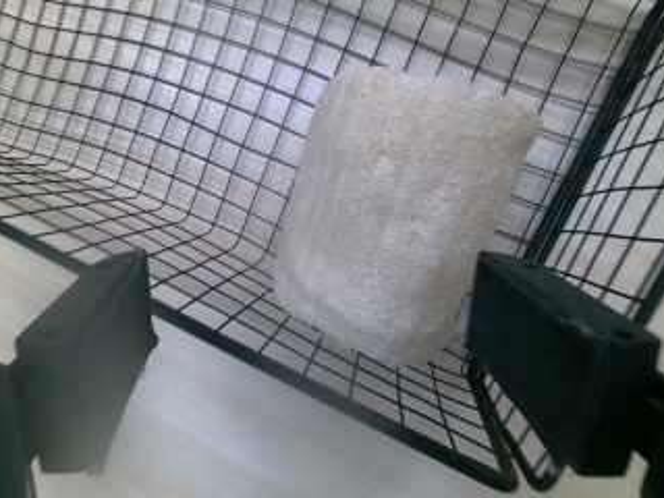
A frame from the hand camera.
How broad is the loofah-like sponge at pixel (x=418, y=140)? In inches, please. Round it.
2 in.
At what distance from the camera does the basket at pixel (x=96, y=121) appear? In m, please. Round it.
0.22 m.
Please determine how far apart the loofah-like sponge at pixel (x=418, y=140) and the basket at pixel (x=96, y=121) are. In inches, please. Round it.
6 in.
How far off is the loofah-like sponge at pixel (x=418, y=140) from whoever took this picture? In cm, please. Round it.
12 cm.
